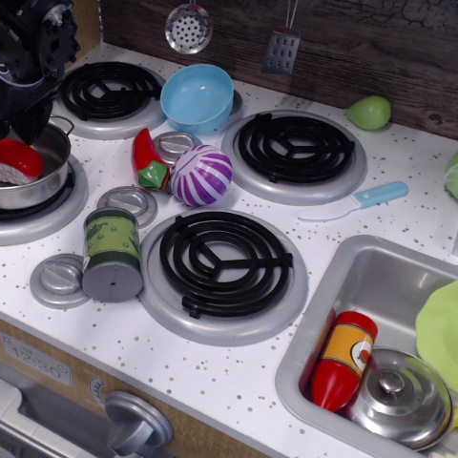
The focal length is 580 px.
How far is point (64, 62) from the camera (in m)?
0.40
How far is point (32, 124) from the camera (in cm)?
48.8
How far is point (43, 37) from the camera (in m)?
0.35
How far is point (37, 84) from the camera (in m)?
0.41
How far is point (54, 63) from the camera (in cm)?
39.5
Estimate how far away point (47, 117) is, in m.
0.48
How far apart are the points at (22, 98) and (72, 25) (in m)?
0.07
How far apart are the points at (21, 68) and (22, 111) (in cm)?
6.0
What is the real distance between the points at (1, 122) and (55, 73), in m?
0.06
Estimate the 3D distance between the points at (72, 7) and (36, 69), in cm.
5.7
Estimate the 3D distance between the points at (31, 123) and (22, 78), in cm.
9.2
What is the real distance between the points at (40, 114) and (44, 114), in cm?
0.5
